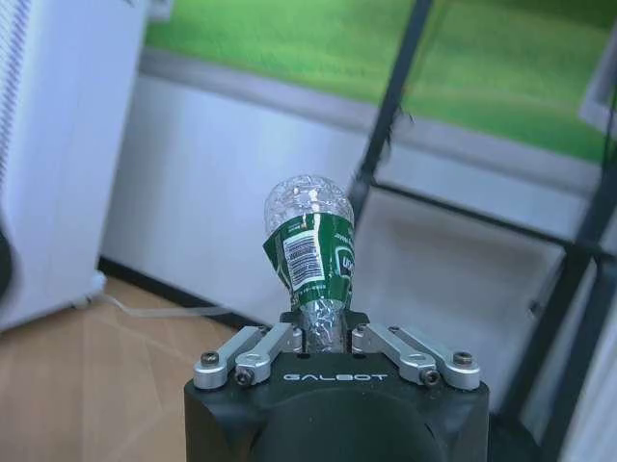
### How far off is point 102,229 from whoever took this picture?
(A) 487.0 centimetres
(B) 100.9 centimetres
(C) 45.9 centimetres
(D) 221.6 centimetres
B

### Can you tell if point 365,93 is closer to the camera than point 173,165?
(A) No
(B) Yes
B

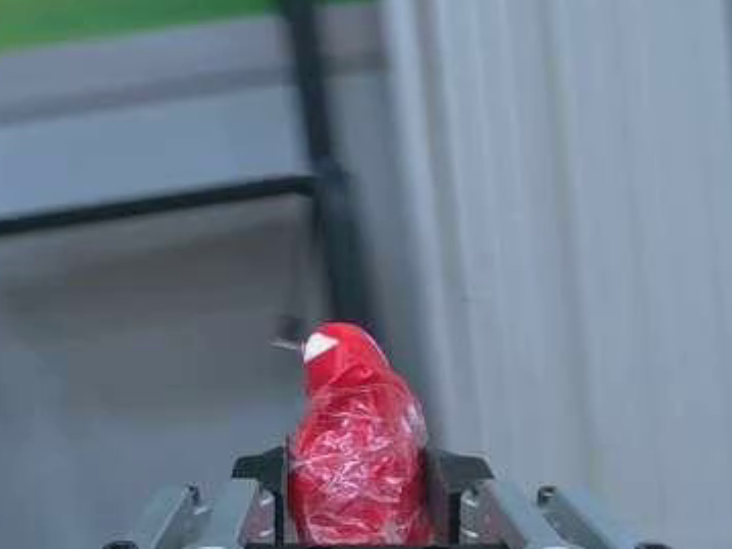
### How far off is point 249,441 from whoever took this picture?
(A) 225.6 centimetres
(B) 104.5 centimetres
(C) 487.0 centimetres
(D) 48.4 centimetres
B

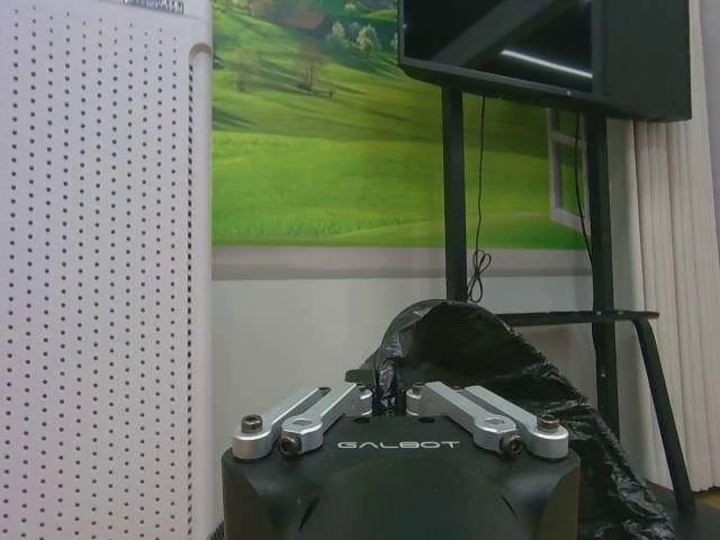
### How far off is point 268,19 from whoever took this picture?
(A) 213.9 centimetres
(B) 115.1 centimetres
B

